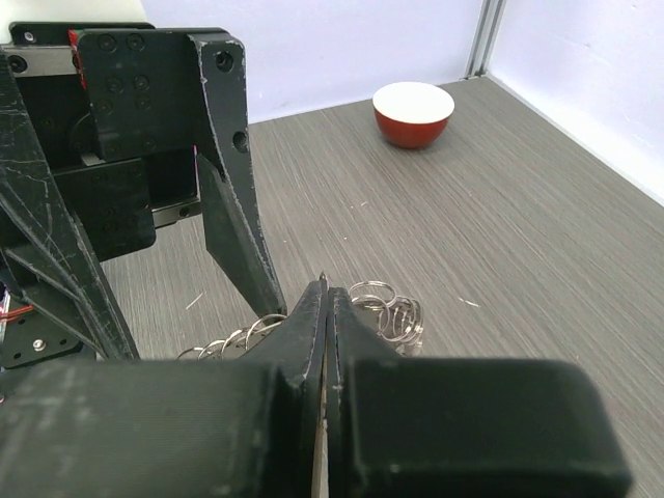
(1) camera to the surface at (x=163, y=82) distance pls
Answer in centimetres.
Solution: 16.6
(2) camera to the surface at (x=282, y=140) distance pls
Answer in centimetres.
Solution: 62.6
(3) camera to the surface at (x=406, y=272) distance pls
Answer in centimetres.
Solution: 45.8
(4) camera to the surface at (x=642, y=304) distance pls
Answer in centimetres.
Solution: 42.8
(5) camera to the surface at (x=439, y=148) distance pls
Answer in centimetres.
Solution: 61.1
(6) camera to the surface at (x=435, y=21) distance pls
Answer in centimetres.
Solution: 72.5
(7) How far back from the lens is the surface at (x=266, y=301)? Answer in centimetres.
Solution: 17.5
